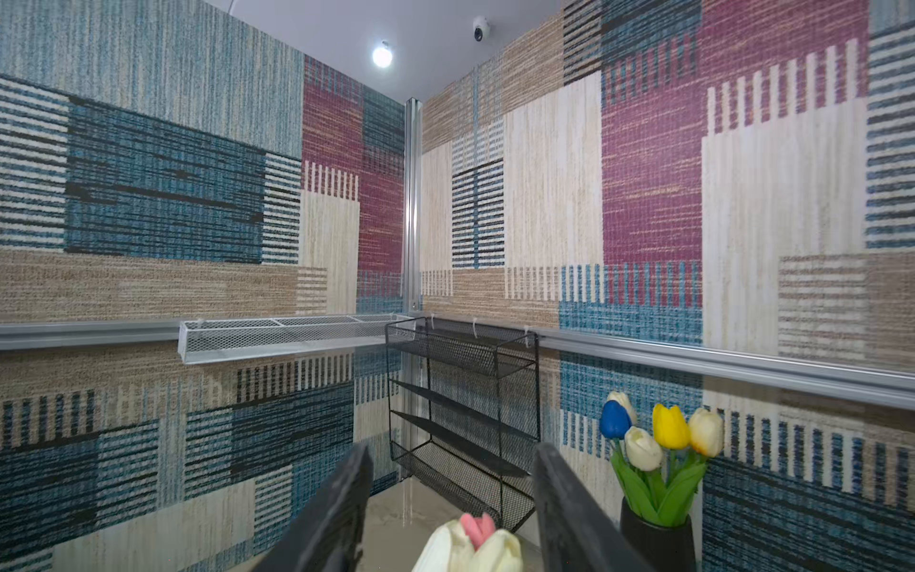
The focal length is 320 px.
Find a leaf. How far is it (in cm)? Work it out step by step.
Location: (681, 489)
Endpoints: (665, 526), (693, 464)
Size in the image = √((693 - 665)² + (526 - 464)²) = 68 px
Physical size ≈ 7.4 cm
Depth = focal length × physical size / size in the image = 320 × 7.4 / 68 = 34.8 cm
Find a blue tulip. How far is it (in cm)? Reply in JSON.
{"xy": [615, 418], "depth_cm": 38.9}
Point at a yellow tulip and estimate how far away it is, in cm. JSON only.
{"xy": [672, 430], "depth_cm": 35.7}
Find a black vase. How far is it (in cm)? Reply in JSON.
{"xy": [665, 546], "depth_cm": 35.2}
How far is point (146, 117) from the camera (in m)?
0.522
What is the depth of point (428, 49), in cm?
68.8
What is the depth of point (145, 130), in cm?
52.3
